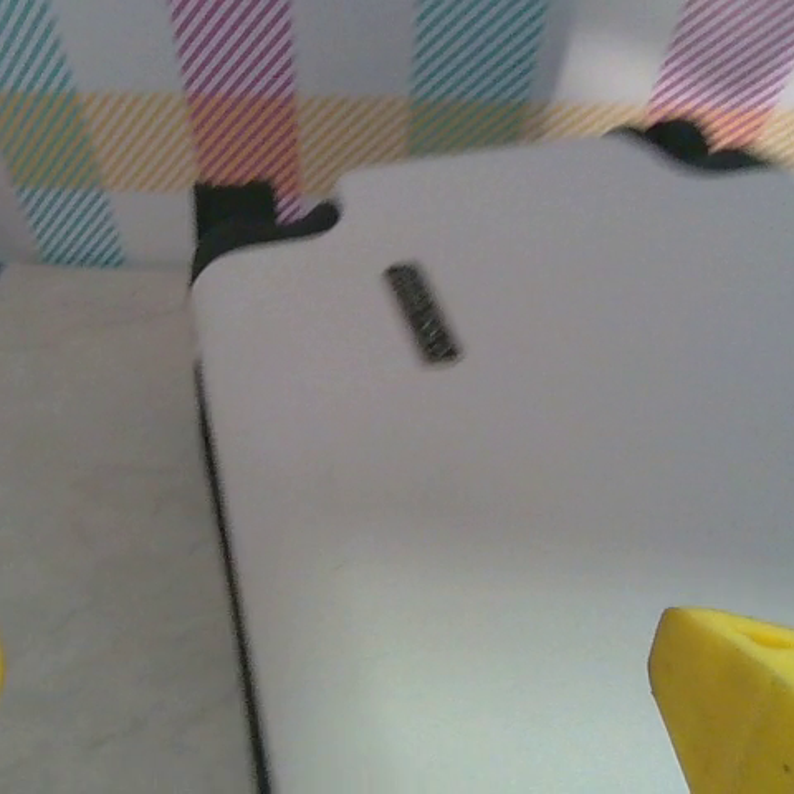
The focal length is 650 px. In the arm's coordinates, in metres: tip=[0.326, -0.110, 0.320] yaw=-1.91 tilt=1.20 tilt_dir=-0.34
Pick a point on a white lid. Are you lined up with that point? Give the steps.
White lid: at (513, 430)
Where the gripper would land if lowered straight down: (321, 789)
Gap right in the image ≈ 0.066 m
Gap up in the image ≈ 0.105 m
Image right, in the arm's axes = (cos(yaw), sin(yaw)) = (cos(-1.91), sin(-1.91)) = (-0.333, -0.943)
Image up, in the arm's axes = (-sin(yaw), cos(yaw)) = (0.943, -0.333)
Move = gap right × image right + gap up × image up = 0.066 × (-0.333, -0.943) + 0.105 × (0.943, -0.333) = (0.077, -0.097) m
Target = tip + move = (0.326, -0.110) + (0.077, -0.097) = (0.403, -0.207) m
Length of the move = √(0.077² + (-0.097)²) = 0.124 m
Lined up (within 0.02 m)? 0.124 ≥ 0.02, so no
